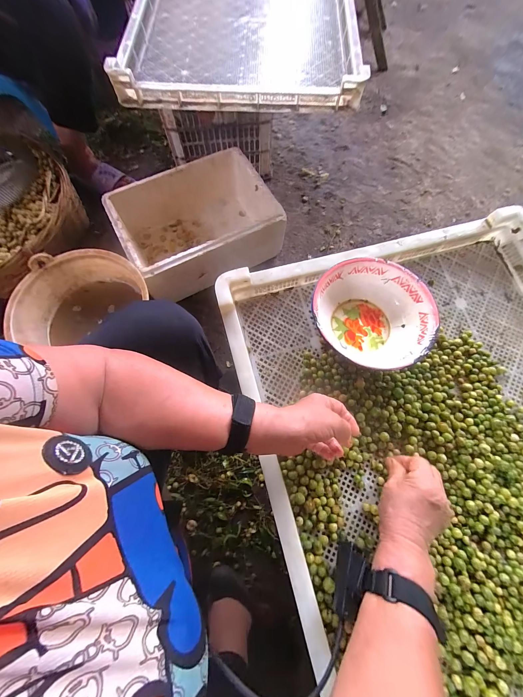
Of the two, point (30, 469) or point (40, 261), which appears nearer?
point (30, 469)

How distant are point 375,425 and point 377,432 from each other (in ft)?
0.033

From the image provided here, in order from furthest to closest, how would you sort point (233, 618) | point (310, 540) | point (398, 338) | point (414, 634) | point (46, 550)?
point (233, 618)
point (398, 338)
point (310, 540)
point (414, 634)
point (46, 550)

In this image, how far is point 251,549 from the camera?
62.3 cm

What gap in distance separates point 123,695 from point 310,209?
1.122 m

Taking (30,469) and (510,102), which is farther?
(510,102)

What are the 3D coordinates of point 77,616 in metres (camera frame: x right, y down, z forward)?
(-0.106, 0.154, 0.144)

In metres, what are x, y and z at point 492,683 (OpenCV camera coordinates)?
(0.296, 0.430, 0.320)

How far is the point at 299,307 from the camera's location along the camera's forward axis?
46.4cm

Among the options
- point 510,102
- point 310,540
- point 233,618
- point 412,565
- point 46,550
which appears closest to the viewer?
point 46,550

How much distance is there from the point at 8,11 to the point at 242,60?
2.188 feet

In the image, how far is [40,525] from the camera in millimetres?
151

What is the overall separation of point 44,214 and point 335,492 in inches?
39.57

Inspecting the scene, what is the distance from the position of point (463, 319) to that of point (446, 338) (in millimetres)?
59

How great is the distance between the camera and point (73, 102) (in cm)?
88.5

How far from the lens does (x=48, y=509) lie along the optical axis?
0.158m

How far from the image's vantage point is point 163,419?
252mm

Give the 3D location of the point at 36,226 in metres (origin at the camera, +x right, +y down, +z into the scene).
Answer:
(-0.634, -0.344, 0.702)

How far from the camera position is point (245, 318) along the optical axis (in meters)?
0.453

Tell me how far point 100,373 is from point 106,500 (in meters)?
0.113

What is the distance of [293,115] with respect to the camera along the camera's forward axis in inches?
32.74

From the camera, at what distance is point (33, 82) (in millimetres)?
844

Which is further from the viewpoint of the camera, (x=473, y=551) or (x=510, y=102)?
(x=510, y=102)
